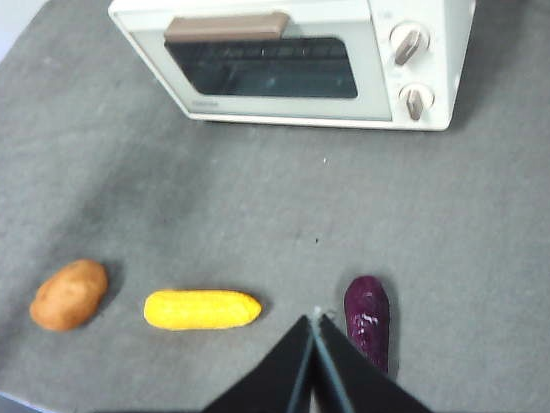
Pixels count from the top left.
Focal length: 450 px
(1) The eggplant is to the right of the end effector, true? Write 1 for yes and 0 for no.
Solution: 1
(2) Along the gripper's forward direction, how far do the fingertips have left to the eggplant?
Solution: 25.3 centimetres
